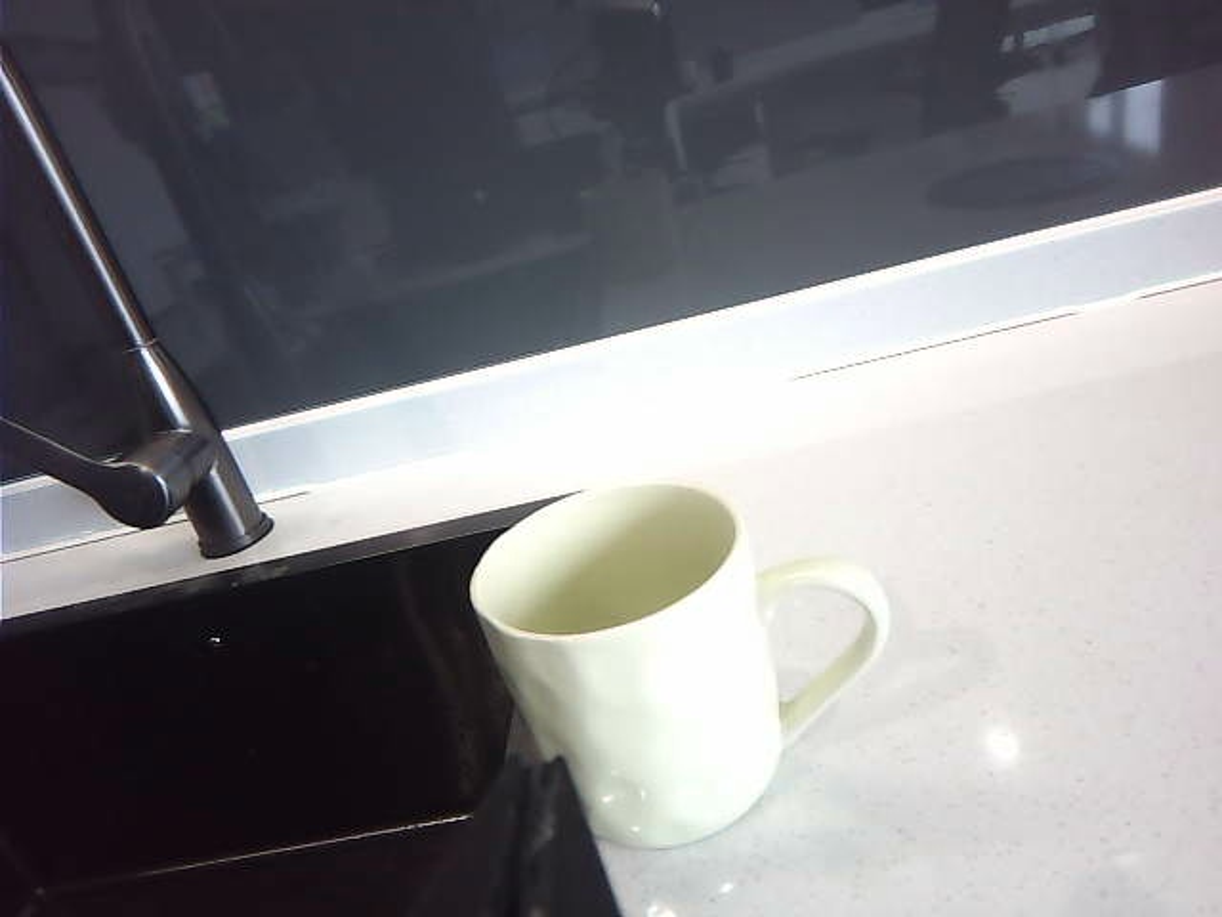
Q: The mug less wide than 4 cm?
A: nope
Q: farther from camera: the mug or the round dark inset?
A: the round dark inset
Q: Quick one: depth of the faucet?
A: 52.5 cm
